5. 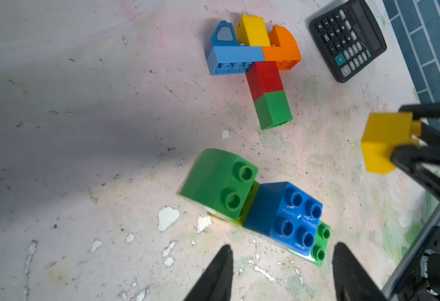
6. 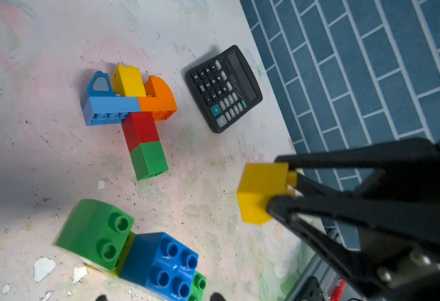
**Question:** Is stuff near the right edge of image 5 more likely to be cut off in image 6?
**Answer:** No.

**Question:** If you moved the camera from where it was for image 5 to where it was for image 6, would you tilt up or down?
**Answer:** Up.

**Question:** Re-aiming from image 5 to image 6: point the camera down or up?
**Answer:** Up.

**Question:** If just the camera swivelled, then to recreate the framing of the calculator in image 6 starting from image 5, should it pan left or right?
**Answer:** Right.

